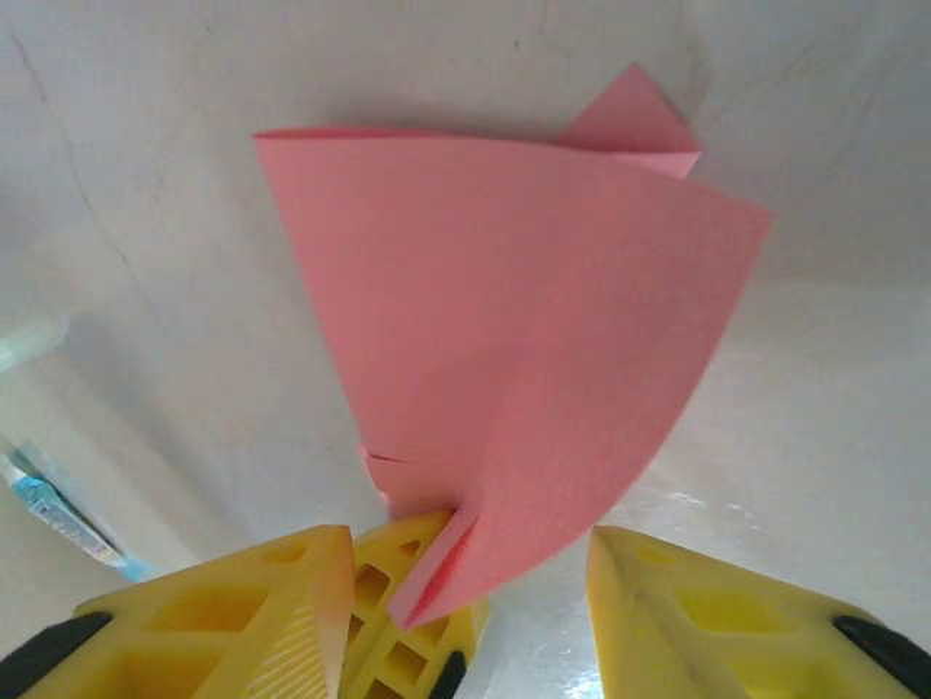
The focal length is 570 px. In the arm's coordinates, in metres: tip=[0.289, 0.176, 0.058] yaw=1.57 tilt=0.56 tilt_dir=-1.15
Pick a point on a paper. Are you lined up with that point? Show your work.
Paper: pixel (525, 302)
Where the gripper would land: (551, 426)
Gap right in the picture ≈ -0.009 m
Gap up in the picture ≈ 0.026 m
Picture right, in the arm's axes = (cos(yaw), sin(yaw)) = (cos(1.57), sin(1.57)) = (0.001, 1.000)
Picture up, in the arm's axes = (-sin(yaw), cos(yaw)) = (-1.000, 0.001)
Move = gap right · picture right + gap up · picture up = -0.009 · (0.001, 1.000) + 0.026 · (-1.000, 0.001) = (-0.026, -0.009) m
Target = tip + move = (0.289, 0.176) + (-0.026, -0.009) = (0.263, 0.167) m
Distance to move = √((-0.026)² + (-0.009)²) = 0.028 m
Lined up (within 0.02 m)? 0.028 ≥ 0.02, so no
